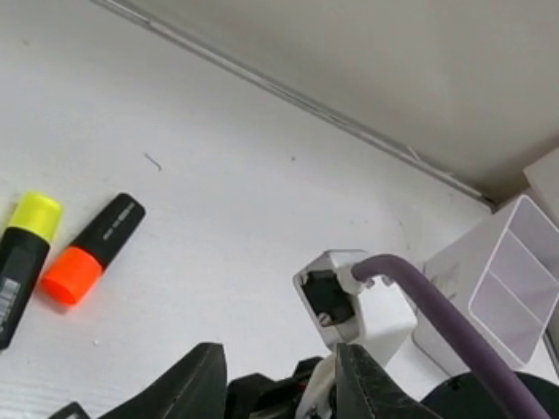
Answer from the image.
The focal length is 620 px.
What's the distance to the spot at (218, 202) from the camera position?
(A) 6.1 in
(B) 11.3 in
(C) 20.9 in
C
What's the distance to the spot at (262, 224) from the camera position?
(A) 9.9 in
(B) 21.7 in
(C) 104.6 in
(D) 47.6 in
B
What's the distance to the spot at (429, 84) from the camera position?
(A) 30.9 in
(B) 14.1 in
A
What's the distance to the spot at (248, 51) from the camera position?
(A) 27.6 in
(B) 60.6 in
A
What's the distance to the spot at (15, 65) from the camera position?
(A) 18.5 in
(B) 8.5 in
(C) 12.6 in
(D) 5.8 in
A
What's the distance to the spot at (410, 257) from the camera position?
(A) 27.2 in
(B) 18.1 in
A
